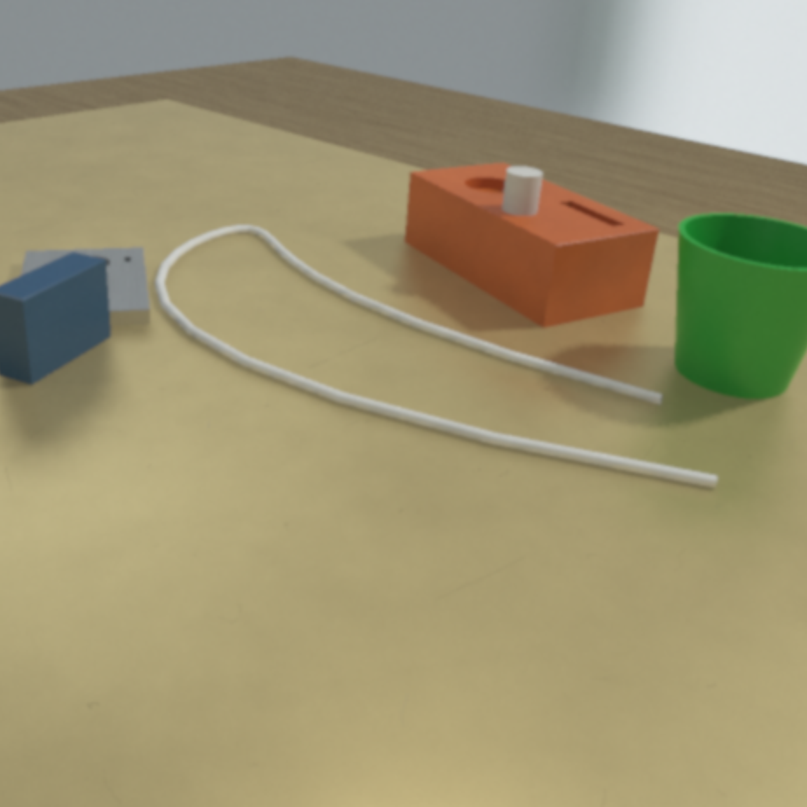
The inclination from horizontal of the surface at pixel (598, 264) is 90°.
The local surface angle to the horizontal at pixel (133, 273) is 0°.
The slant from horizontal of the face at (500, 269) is 90°.
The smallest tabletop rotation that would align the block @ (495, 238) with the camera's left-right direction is 58°.
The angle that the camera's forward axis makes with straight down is 60°.
